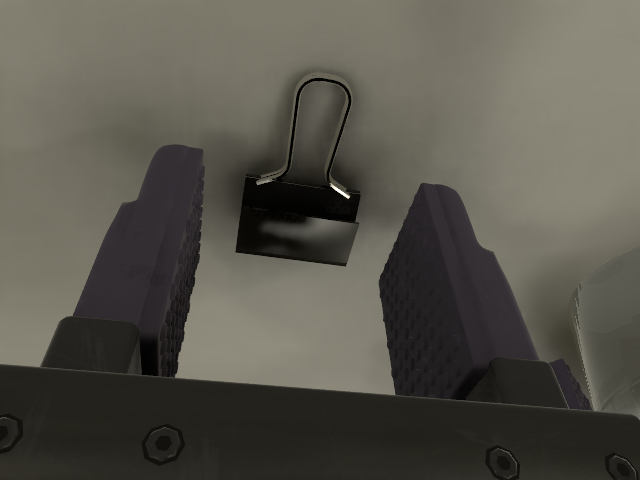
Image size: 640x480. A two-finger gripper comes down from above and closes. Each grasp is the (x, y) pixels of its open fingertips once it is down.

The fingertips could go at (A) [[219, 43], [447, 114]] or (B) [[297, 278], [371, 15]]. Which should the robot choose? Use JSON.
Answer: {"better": "B", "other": "slips"}

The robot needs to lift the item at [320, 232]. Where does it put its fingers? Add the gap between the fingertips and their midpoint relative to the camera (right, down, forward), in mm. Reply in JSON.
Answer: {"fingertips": [[196, 177], [394, 219]], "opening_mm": 59, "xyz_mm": [-6, -12, 143]}

